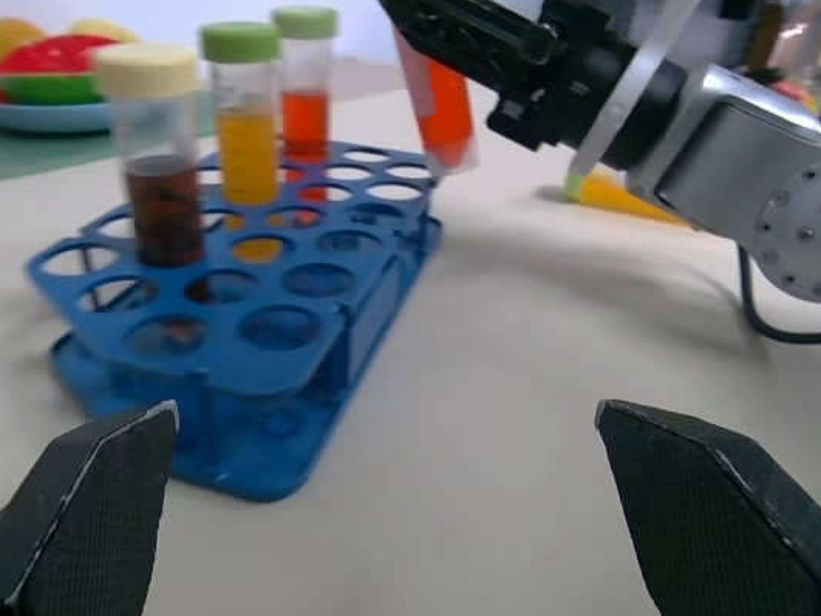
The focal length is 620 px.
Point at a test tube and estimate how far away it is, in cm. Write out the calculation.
Position in the image: (149, 79)
Edges: (145, 43), (152, 264)
Span in pixels = sqrt((152 - 145)^2 + (264 - 43)^2) = 221 px
Physical span ≈ 7.8 cm
Depth = focal length * physical span / span in pixels = 620 * 7.8 / 221 = 21.9 cm
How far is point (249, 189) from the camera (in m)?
0.296
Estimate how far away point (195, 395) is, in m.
0.191
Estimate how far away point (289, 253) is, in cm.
26.5
